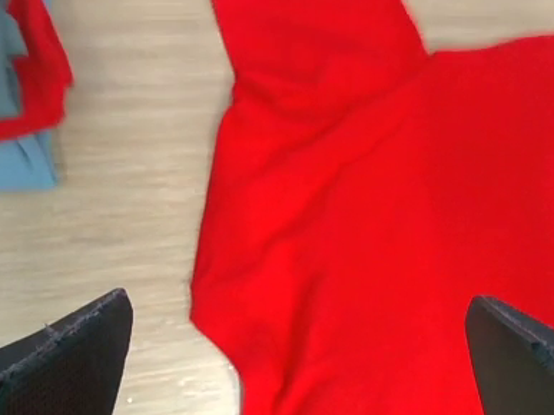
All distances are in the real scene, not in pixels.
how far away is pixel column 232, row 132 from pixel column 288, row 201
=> 7.4cm
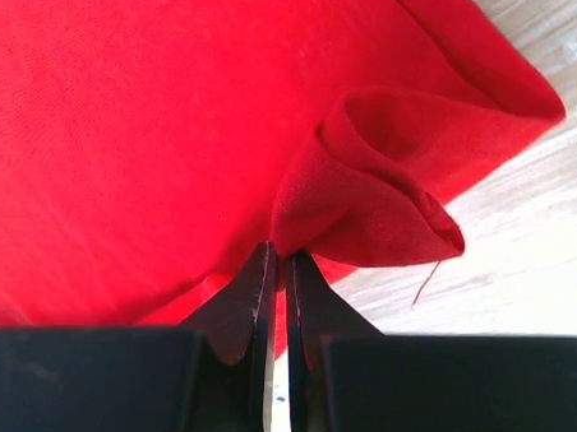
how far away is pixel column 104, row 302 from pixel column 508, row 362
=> 36.2cm
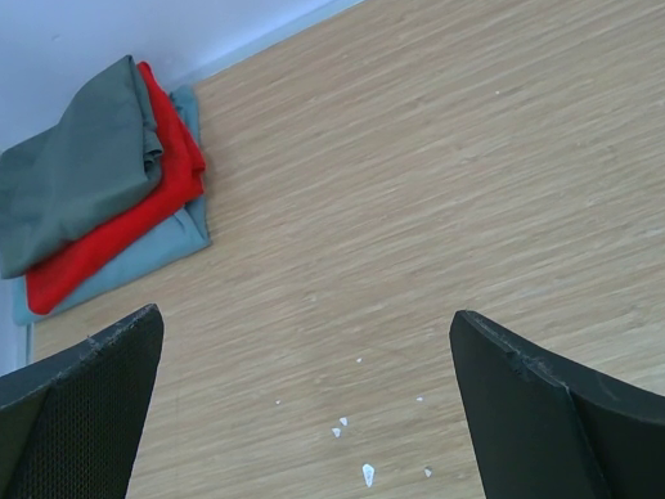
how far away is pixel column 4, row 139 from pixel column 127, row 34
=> 25.0cm
